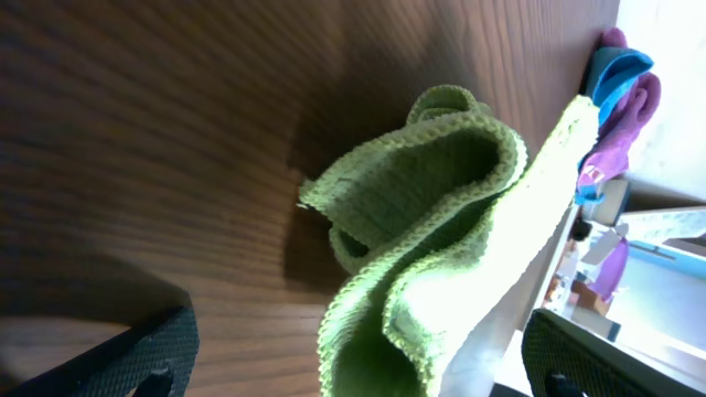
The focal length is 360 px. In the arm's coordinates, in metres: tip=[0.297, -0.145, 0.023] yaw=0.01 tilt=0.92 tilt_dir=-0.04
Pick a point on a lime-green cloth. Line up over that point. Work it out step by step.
Lime-green cloth: pixel (439, 210)
Going straight down, the gripper lands at: (334, 314)
Gap right in the image ~ 0.023 m
Gap up in the image ~ 0.029 m
Image right, in the arm's axes = (cos(yaw), sin(yaw)) = (cos(0.01), sin(0.01)) = (1.000, 0.010)
Image up, in the arm's axes = (-sin(yaw), cos(yaw)) = (-0.010, 1.000)
Move = gap right * image right + gap up * image up = 0.023 * (1.000, 0.010) + 0.029 * (-0.010, 1.000) = (0.023, 0.029) m
Target = tip + move = (0.297, -0.145) + (0.023, 0.029) = (0.320, -0.116) m
Length of the move = sqrt(0.023**2 + 0.029**2) = 0.037 m
Lined up to begin with (within 0.02 m)? 0.037 >= 0.02, so no
